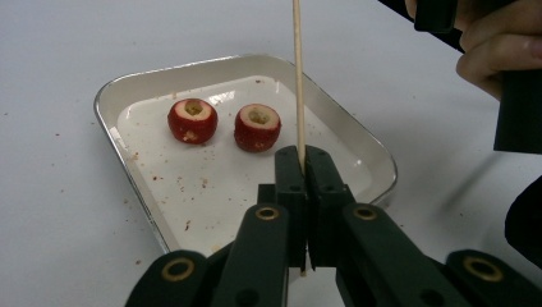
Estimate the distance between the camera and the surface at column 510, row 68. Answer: 112mm
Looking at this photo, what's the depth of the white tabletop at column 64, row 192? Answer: 137mm
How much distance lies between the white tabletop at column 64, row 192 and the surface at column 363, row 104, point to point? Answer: 230mm
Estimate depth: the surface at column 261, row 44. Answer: 282mm
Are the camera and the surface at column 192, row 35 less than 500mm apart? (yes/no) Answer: Yes
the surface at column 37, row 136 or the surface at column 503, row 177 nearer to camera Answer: The surface at column 37, row 136
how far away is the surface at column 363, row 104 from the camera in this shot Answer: 254mm
